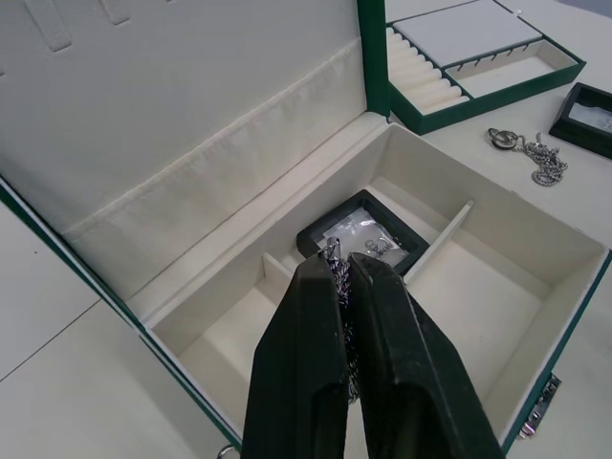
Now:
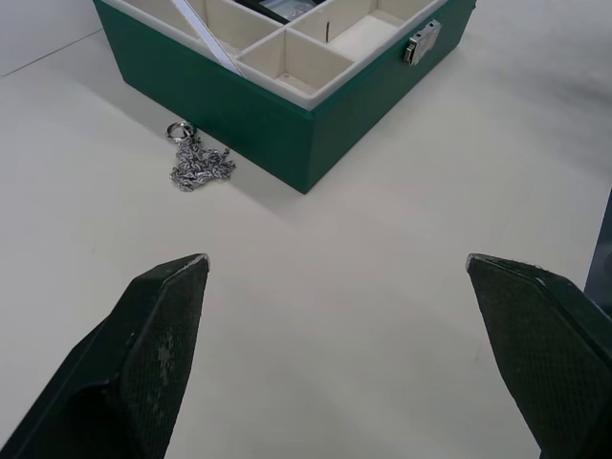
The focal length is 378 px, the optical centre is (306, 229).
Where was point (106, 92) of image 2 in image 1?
[154, 365]
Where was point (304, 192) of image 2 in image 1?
out of view
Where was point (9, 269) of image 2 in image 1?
out of view
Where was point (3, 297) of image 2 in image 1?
out of view
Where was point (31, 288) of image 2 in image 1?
out of view
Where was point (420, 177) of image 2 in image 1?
out of view
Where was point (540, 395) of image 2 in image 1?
on the gripper
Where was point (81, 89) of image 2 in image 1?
[128, 357]
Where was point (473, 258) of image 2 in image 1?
on the gripper
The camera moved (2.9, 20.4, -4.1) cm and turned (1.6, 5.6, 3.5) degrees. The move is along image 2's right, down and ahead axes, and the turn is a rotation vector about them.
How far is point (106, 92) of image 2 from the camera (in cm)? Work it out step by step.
Match in image 1: (154, 365)
Lens distortion: small
Corrected for the turn = (154, 365) rotated by (-1.6, -5.6, -3.5) degrees = (117, 394)
Disparity in y = 394 - 92 = 302 px
Pixels from centre = 394 - 229 = 165 px
Depth = (focal length · move down - pixels from centre · move ahead) / disparity = (378 · 20.4 - 165 · (-4.1)) / 302 = (7711.2 - (-676.5)) / 302 = 8387.7 / 302 = 27.8 cm
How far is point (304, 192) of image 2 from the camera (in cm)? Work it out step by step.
Match in image 1: out of view, so can't triangulate
Estimated depth ≈ 22.5 cm
